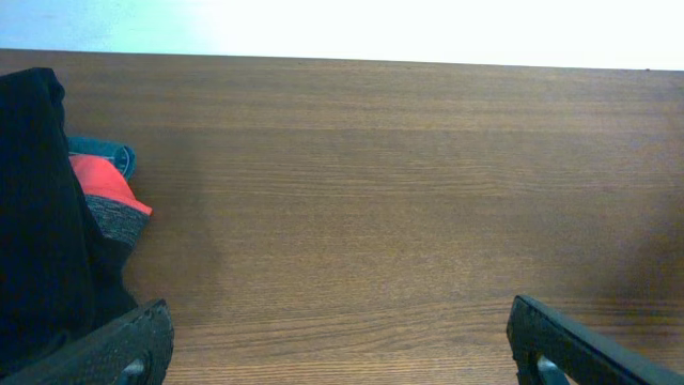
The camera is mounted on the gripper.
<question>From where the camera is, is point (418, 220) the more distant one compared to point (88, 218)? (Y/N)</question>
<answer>Y</answer>
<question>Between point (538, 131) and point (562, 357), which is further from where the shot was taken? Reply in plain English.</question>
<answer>Between point (562, 357) and point (538, 131), the greater distance from the camera belongs to point (538, 131).</answer>
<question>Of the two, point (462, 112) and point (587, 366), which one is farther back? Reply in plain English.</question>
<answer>Of point (462, 112) and point (587, 366), the camera is farther from point (462, 112).</answer>
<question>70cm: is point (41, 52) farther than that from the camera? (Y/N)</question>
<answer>N</answer>
